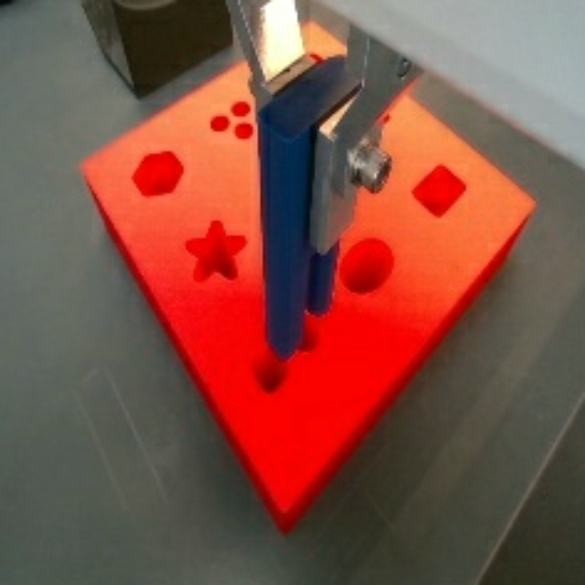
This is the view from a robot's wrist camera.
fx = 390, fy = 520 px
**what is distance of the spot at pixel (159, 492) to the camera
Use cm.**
22.8cm

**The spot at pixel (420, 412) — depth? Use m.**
0.252m

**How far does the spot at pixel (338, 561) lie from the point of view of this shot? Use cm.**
21.5cm

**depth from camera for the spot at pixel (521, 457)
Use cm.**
24.2cm

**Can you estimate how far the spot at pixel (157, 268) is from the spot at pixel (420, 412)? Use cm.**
17.9cm

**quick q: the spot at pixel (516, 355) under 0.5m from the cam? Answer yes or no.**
yes

